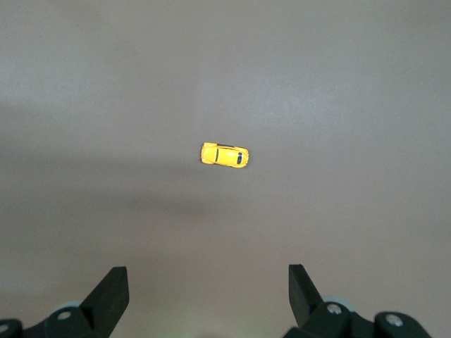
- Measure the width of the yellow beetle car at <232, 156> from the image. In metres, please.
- 0.043 m.
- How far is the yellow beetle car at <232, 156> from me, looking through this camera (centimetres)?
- 58.6 cm.
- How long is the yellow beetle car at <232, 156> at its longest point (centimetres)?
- 10.4 cm.
